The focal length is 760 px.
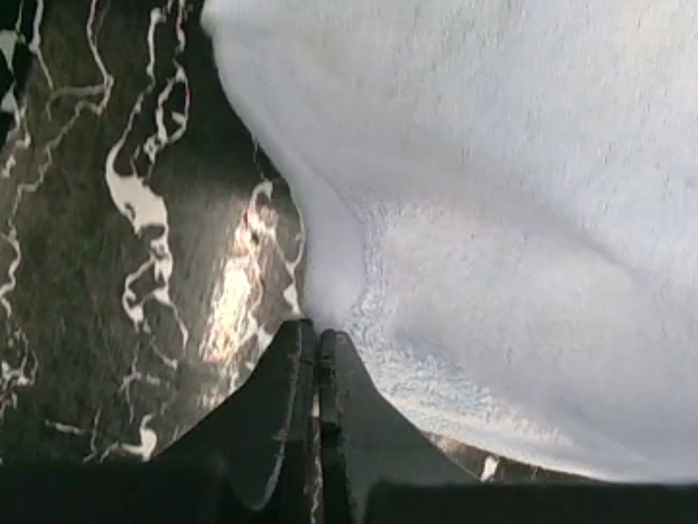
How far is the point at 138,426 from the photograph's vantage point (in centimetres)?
30.2

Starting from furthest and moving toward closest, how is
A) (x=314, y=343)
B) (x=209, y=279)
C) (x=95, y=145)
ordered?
(x=209, y=279)
(x=95, y=145)
(x=314, y=343)

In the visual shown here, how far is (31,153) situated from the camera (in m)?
0.264

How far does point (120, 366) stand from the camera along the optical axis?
0.294 metres

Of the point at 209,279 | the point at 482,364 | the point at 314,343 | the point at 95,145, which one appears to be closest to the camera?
the point at 314,343

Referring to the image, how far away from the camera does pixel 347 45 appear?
28.3 centimetres

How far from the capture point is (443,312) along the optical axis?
1.022 ft

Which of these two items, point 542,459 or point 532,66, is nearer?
point 532,66

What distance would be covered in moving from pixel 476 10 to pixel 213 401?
7.40 inches

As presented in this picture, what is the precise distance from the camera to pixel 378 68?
0.288 meters

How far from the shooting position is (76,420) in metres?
0.294

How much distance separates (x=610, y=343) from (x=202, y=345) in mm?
180

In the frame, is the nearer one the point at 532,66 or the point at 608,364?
the point at 532,66

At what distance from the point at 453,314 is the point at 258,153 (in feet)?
0.339

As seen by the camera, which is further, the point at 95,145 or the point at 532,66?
the point at 532,66

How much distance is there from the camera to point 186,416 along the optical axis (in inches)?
12.09

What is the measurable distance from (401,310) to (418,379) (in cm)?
3.2

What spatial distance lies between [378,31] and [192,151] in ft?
0.274

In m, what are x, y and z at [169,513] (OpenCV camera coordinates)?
(-0.008, 0.011, 0.034)

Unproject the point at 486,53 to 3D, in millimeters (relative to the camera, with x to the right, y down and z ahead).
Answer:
(54, -83, 298)

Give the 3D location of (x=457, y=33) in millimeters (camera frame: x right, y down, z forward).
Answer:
(42, -89, 293)

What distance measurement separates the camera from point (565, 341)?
0.333 meters

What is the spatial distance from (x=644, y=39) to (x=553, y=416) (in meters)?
0.167
